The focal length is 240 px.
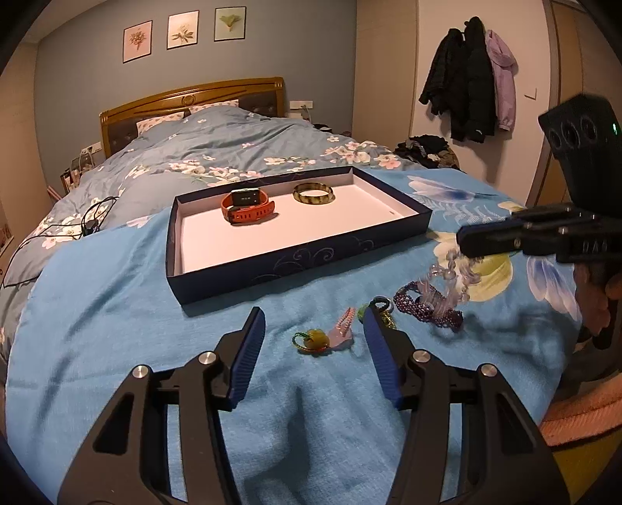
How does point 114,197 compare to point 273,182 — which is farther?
point 114,197

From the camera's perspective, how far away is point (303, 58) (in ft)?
6.111

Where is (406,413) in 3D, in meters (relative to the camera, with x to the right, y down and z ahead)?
(0.058, 0.103, 0.116)

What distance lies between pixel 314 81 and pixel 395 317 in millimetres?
2627

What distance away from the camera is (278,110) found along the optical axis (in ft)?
6.630

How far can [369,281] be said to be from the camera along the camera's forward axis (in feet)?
0.707

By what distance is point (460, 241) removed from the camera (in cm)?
13.3

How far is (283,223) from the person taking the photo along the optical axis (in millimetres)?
293

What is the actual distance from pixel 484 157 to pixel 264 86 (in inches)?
78.04

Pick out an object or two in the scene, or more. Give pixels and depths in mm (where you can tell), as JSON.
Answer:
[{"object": "purple bead bracelet", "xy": [428, 307]}, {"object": "black cable", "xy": [89, 222]}, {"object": "green-yellow charm", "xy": [313, 340], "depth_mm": 152}, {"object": "dark blue tray", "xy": [296, 260], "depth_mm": 212}, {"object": "clear bead bracelet", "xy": [451, 272]}, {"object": "orange watch", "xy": [247, 206]}]

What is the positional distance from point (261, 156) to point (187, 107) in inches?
54.94

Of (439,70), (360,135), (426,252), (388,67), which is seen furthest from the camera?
(360,135)

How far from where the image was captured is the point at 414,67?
4.838 ft

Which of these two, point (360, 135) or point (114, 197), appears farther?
point (360, 135)

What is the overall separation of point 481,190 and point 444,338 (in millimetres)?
447

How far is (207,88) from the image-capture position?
164.4 cm

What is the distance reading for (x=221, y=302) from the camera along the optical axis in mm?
189

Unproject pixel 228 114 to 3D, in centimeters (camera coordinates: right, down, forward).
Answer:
(-66.2, -106.1, 157.6)
